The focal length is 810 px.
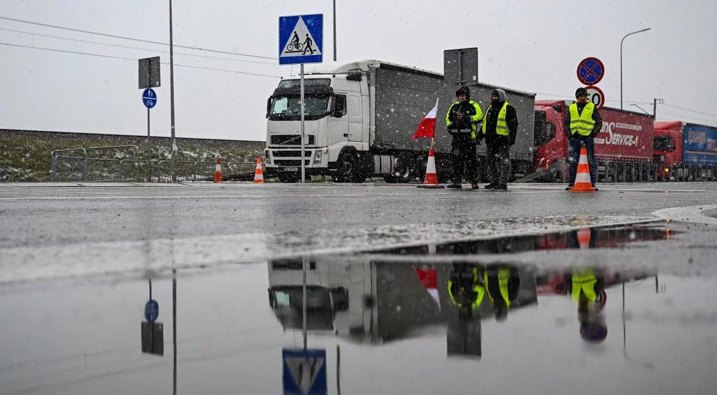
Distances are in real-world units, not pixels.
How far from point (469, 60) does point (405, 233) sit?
1450cm

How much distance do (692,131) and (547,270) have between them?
42493 mm

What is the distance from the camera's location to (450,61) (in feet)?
60.8

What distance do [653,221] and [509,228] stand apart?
140 cm

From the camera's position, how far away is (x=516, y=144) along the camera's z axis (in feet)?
93.6

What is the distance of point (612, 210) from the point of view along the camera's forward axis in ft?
24.6

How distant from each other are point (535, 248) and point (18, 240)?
2.53 m

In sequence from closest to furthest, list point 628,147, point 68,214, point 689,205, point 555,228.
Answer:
point 555,228 < point 68,214 < point 689,205 < point 628,147

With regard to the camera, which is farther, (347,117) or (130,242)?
(347,117)

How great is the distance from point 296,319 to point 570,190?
1227 centimetres

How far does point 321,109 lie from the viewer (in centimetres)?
2108

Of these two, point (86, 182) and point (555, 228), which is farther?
point (86, 182)

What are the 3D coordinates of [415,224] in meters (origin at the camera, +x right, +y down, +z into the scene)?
(0.36, 0.17, 5.16)

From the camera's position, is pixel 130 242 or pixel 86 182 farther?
pixel 86 182

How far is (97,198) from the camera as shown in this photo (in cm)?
914

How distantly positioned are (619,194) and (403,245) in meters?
8.75

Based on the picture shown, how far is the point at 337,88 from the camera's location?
2130cm

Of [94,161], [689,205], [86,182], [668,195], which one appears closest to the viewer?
[689,205]

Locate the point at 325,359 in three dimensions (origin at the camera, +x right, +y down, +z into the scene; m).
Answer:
(-0.07, 0.34, 1.71)

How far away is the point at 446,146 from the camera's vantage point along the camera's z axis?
26.1 meters

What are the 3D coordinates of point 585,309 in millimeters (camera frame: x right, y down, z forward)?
(612, 301, 2193)

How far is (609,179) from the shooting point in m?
34.2

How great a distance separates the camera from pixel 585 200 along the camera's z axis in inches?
374
